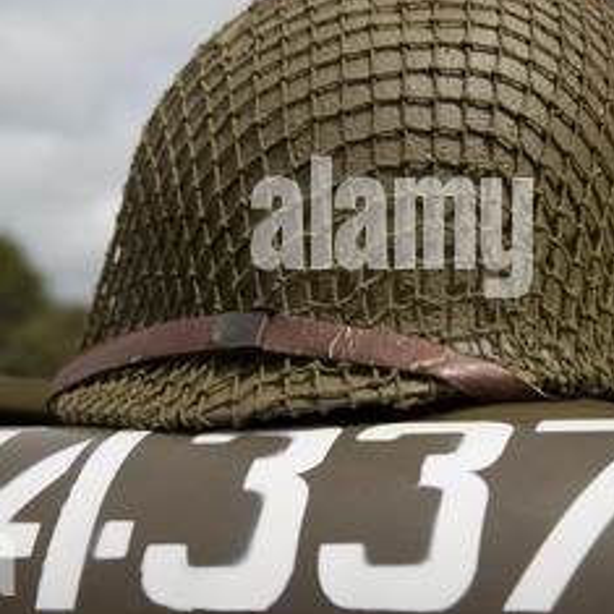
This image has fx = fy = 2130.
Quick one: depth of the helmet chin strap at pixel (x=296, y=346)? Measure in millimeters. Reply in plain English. The camera sees the helmet chin strap at pixel (x=296, y=346) at a depth of 820 millimeters.
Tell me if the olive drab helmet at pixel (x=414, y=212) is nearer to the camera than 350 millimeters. no
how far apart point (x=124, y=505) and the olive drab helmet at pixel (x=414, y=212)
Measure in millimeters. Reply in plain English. The distance separating point (x=124, y=505) and the olive drab helmet at pixel (x=414, y=212) is roughly 168 millimeters.
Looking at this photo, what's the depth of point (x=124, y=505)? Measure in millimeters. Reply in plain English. From the viewpoint of this photo, point (x=124, y=505) is 759 millimeters away.
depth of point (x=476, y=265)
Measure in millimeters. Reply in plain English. Point (x=476, y=265) has a depth from the camera of 839 millimeters.
